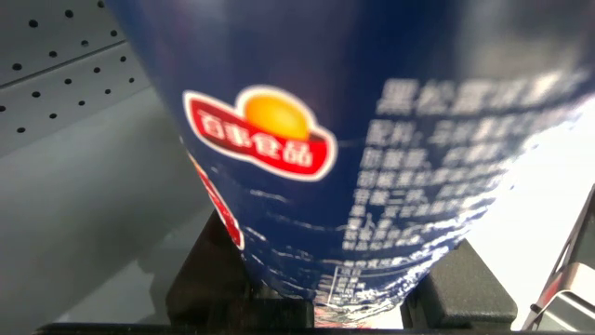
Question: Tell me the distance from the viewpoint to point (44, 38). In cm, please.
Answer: I'd estimate 22.4cm.

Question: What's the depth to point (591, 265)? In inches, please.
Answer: It's 13.4in away.

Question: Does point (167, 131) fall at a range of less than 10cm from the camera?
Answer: no

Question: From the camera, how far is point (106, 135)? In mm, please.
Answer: Estimated at 270mm.

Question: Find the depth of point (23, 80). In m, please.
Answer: Estimated at 0.230m.

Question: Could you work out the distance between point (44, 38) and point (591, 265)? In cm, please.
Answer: Somewhere around 57.2cm.

